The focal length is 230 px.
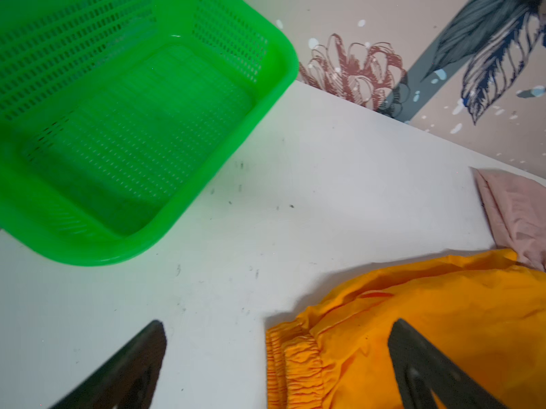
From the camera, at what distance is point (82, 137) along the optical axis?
0.300m

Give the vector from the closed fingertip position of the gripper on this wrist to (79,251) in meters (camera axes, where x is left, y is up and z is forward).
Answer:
(0.153, 0.014, 0.090)

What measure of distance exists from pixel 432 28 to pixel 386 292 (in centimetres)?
40.6

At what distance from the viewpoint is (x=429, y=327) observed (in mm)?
337

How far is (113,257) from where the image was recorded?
19.0 centimetres

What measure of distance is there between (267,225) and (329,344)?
159 millimetres

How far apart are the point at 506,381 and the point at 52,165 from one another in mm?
661

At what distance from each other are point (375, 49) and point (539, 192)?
0.488 meters

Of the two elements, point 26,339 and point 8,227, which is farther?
point 26,339

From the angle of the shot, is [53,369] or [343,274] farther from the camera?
[343,274]

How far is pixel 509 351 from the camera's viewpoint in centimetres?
35.1

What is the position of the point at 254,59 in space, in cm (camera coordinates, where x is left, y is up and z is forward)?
(2.9, 22.3, 37.3)

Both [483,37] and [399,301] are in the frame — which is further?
[483,37]

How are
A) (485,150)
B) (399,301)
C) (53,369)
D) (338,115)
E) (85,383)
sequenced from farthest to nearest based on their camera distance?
(485,150) > (338,115) > (399,301) > (53,369) > (85,383)

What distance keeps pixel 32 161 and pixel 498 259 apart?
2.426 feet

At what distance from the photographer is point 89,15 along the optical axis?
0.929 ft

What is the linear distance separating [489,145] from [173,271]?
2.453ft

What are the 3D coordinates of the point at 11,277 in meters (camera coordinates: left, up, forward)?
(0.267, -0.070, 0.241)

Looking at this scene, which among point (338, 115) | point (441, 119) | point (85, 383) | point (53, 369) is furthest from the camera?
point (441, 119)

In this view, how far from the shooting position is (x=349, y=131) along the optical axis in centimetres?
45.4

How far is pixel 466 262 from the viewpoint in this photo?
40.5 centimetres

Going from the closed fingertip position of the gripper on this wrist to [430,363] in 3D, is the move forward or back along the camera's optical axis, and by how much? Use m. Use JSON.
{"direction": "back", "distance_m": 0.024}

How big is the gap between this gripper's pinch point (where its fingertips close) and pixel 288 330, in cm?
21.0

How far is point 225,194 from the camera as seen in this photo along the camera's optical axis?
336 millimetres

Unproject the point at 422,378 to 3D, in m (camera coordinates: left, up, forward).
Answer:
(-0.049, -0.054, 0.076)

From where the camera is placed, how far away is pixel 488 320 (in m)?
0.367

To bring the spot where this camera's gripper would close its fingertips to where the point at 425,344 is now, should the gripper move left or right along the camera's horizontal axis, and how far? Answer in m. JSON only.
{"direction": "right", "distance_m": 0.051}
